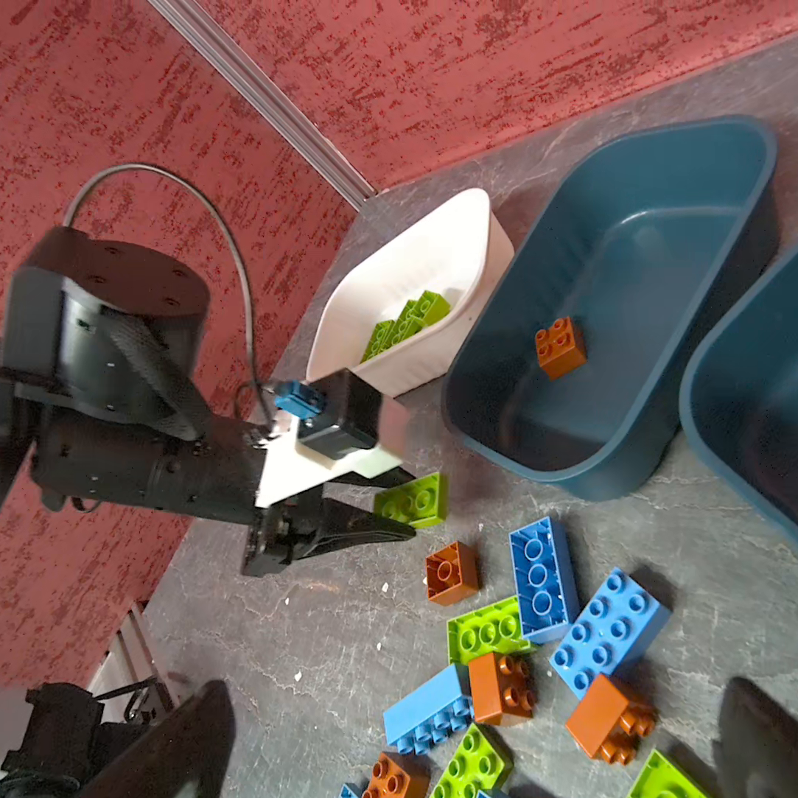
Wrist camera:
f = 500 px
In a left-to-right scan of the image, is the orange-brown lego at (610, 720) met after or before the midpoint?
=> after
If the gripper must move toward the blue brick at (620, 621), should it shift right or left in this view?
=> right
